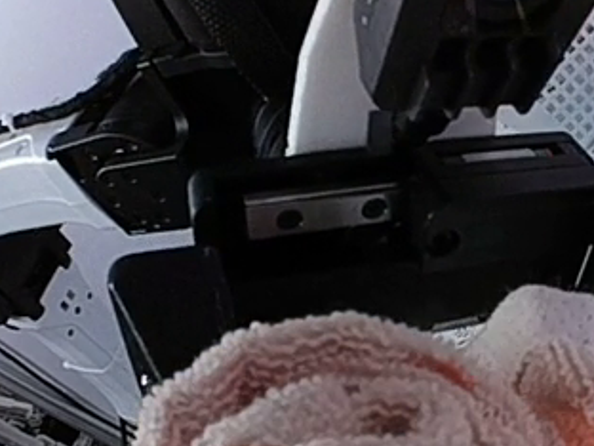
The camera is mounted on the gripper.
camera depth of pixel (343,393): 6.3 centimetres
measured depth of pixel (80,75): 70.0 centimetres
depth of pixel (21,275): 43.8 centimetres
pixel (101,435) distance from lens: 90.9 centimetres
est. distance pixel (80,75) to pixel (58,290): 32.1 centimetres
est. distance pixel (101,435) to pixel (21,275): 55.4 centimetres
